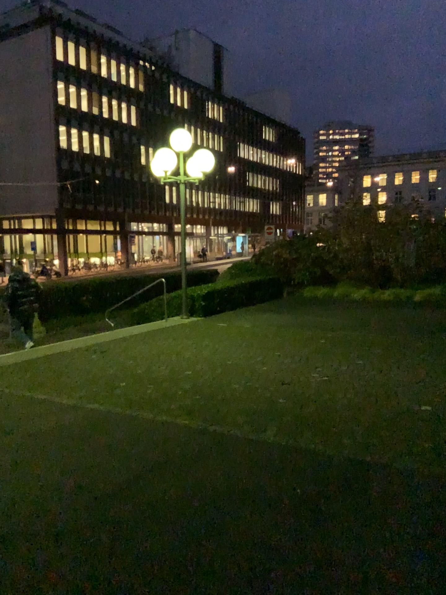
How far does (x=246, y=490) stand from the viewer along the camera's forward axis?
3271 mm

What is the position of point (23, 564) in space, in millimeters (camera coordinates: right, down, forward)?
(-1026, 1412, 2557)

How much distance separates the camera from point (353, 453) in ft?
12.4

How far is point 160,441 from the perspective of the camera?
4121mm

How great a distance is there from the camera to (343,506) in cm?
303

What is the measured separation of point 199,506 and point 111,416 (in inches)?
75.8

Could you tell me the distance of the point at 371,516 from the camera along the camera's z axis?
2912mm

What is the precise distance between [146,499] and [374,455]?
1728 mm

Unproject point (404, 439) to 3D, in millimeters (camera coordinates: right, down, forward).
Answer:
(1480, 1204, 4027)

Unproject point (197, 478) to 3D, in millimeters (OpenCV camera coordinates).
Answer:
(-171, 1309, 3455)

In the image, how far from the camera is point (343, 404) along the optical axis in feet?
15.9

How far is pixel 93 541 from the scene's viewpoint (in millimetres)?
2748

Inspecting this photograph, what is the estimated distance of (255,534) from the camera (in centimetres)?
278

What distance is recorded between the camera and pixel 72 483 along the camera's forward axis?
135 inches
